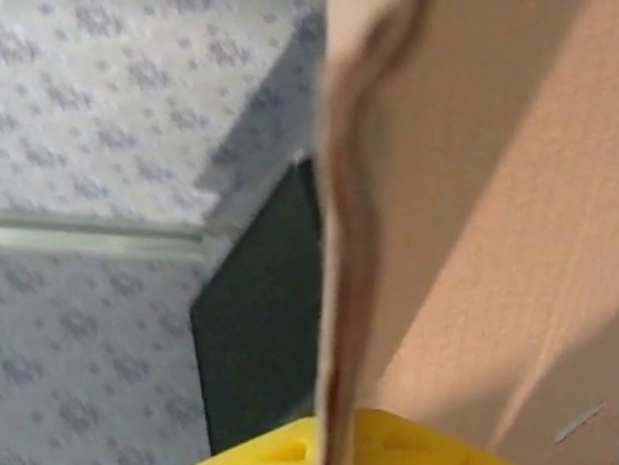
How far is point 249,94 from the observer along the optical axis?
0.75 m

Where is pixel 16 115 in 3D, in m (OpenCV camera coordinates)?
(-0.308, -0.123, 0.718)

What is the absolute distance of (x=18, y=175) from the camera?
81.3 cm

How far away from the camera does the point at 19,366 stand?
82.9 centimetres

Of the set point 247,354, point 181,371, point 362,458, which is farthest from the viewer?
point 181,371

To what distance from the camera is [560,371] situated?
6.25 inches

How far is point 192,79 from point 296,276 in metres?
0.26

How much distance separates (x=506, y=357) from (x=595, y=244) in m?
0.03

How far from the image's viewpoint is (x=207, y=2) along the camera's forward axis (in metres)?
0.62

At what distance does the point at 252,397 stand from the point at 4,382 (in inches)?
13.57

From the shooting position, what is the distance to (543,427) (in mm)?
170

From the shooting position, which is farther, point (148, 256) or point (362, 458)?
point (148, 256)

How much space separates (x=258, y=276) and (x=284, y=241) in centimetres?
5.9

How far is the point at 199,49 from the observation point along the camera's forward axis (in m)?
0.67

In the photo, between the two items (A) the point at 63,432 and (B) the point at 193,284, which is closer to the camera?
(A) the point at 63,432

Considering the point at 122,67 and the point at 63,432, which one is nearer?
the point at 122,67

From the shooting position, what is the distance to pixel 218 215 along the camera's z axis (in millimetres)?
938

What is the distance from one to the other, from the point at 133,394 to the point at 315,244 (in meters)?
0.43

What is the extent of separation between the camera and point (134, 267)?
0.96 meters

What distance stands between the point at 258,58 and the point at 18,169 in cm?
32.5

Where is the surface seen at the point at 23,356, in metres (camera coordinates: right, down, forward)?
(-0.343, 0.148, 0.836)

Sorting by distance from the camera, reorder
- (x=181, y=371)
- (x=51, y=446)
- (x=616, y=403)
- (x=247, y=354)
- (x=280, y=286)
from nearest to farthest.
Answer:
(x=616, y=403) < (x=280, y=286) < (x=247, y=354) < (x=51, y=446) < (x=181, y=371)

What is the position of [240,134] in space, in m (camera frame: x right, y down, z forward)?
(-0.082, -0.117, 0.812)
